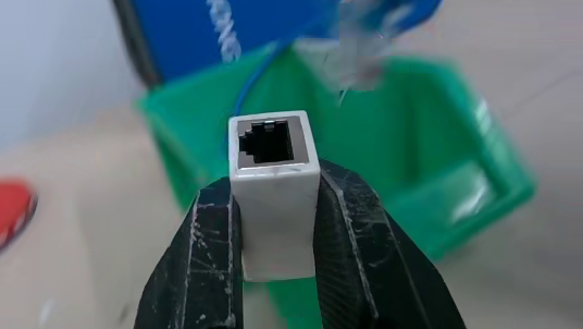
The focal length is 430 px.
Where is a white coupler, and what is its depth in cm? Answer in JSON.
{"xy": [272, 184], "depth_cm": 8.4}
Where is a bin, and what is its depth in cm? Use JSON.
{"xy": [453, 160], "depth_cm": 18.2}
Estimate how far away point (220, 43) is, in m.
0.404
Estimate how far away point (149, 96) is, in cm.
26.6
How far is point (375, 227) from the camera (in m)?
0.068
